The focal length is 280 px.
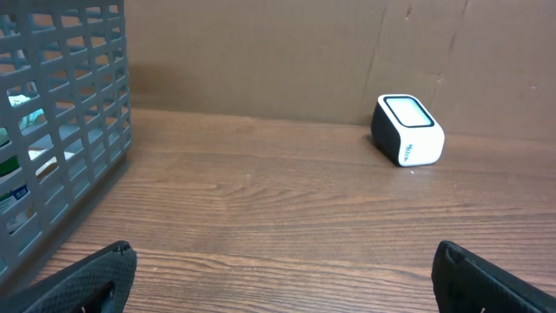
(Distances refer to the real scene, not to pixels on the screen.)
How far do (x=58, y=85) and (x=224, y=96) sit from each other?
1.283 feet

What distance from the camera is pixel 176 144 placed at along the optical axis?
496mm

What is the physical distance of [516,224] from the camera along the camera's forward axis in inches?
14.73

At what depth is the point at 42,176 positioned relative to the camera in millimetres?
252

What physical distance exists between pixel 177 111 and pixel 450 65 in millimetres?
575

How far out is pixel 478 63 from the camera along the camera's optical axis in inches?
21.72

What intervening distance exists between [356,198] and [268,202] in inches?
4.98

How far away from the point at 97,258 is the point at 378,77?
1.937 ft

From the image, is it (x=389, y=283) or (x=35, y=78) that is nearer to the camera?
(x=35, y=78)

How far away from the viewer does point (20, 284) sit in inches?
9.87

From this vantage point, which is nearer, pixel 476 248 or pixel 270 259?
pixel 270 259

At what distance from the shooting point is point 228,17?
1.757 feet

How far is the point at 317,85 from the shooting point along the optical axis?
1.941 feet

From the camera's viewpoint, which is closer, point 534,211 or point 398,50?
point 534,211

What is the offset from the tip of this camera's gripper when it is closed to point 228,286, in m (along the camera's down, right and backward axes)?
(0.089, -0.047, -0.173)

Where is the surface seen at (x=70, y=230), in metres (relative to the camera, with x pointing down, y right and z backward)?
(0.081, -0.229, -0.307)

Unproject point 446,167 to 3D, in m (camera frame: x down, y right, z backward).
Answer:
(0.018, 0.294, -0.494)

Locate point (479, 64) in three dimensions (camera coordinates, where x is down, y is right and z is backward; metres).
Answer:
(-0.183, 0.397, -0.552)

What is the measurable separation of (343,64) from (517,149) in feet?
1.315

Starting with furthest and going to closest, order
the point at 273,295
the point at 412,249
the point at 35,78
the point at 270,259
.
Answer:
1. the point at 412,249
2. the point at 270,259
3. the point at 273,295
4. the point at 35,78

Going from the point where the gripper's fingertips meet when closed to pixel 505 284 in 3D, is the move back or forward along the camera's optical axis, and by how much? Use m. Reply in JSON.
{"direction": "back", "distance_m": 0.030}

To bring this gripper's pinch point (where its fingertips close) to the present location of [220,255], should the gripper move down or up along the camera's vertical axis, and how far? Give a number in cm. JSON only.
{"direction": "down", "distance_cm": 7.0}

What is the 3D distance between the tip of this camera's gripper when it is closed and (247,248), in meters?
0.227

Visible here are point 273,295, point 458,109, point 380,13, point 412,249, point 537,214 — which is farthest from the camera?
point 458,109

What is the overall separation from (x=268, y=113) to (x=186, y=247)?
388 mm

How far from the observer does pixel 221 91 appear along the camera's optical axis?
0.612m

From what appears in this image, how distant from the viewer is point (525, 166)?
51.4cm
